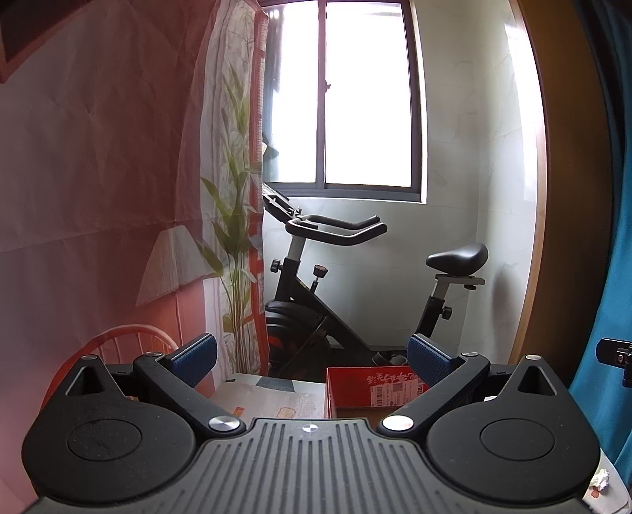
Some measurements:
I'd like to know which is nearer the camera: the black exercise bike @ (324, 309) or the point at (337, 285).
black exercise bike @ (324, 309)
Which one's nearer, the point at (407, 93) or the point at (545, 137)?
point at (545, 137)
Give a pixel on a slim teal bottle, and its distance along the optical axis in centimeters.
Can't see any slim teal bottle
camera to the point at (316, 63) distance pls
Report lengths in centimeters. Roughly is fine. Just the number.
136
